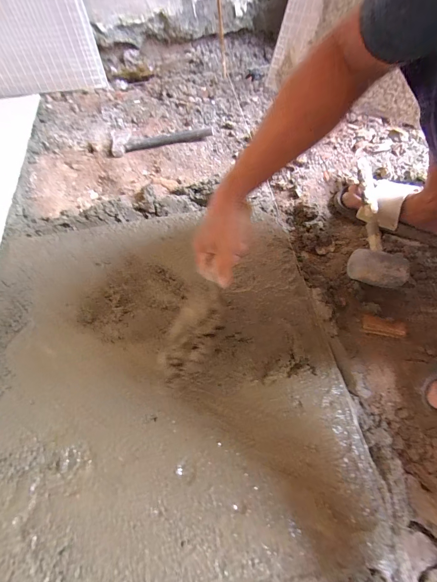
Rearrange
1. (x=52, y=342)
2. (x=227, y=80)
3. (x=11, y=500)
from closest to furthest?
(x=11, y=500)
(x=52, y=342)
(x=227, y=80)

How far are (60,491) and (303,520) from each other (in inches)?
12.76

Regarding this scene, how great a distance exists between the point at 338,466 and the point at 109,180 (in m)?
0.784

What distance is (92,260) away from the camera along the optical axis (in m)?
0.549

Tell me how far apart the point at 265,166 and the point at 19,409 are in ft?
1.688

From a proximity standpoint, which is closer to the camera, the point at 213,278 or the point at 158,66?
the point at 213,278

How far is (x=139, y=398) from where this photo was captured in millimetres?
424

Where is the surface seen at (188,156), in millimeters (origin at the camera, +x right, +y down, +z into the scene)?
(-80, -358, 722)

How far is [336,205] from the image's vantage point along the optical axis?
0.608 m

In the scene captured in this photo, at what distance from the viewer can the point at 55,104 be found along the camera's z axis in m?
0.891

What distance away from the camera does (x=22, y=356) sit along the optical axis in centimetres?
46.6

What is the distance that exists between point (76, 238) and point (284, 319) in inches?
18.19

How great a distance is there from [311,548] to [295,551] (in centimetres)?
2.0

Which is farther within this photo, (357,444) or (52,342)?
(52,342)

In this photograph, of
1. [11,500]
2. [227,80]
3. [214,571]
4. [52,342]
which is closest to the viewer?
[214,571]

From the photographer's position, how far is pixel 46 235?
1.952ft

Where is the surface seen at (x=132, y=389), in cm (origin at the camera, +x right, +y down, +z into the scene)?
(-13.6, 15.6, 43.0)

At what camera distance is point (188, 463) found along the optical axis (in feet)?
1.244

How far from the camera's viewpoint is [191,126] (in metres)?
0.780

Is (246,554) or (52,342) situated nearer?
(246,554)

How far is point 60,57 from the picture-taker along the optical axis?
839 mm

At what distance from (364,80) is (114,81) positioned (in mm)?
917

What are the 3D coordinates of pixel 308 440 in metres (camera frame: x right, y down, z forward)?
(0.127, 0.212, 0.385)
